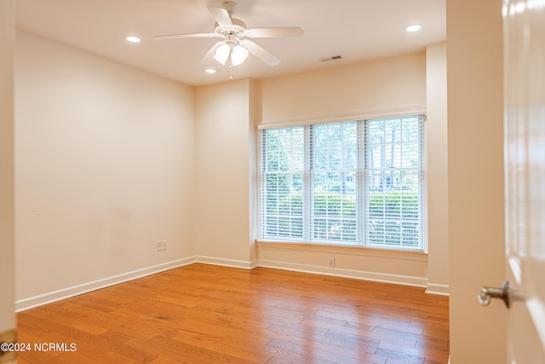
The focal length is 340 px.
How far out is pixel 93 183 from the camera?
4047 mm

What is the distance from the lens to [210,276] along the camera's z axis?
4602 mm

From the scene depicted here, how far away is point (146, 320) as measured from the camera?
3.09 metres

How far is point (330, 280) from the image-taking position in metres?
4.35

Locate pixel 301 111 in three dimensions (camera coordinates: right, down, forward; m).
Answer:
(0.41, -1.01, 4.85)

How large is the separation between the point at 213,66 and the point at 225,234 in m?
2.46

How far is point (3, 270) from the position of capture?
21.2 inches

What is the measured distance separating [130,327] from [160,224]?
216cm

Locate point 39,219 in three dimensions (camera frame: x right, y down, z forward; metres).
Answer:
(-2.43, 0.39, 3.53)

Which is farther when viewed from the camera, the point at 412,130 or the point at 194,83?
the point at 194,83

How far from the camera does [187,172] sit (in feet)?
17.8

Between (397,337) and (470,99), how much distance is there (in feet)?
6.22

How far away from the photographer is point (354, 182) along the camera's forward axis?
176 inches

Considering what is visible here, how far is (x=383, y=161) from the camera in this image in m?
4.30

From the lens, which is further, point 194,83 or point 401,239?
point 194,83

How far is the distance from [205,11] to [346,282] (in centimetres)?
343

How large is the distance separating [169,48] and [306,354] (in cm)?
348

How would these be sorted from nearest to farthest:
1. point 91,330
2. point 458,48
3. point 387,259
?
point 458,48 < point 91,330 < point 387,259

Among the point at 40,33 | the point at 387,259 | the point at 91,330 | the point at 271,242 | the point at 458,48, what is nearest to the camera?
the point at 458,48

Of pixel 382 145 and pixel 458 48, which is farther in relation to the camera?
pixel 382 145

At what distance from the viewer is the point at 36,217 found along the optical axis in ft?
11.5

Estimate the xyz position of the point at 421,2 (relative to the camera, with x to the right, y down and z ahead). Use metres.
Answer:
(1.29, -1.57, 2.95)

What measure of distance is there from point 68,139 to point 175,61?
5.27 ft
